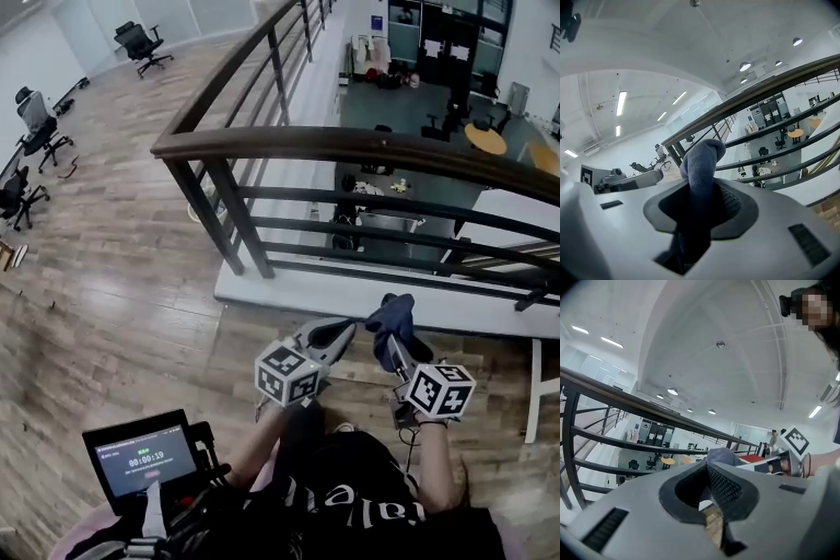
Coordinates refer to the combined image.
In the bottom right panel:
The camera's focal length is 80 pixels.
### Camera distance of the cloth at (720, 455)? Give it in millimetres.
158 mm

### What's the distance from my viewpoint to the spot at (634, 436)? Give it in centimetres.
639 cm

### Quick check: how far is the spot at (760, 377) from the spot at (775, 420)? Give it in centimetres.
317 cm

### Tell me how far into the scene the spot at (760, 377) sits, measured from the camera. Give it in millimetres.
2605 mm

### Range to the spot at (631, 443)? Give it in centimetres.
39 cm

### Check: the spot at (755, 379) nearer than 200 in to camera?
Yes

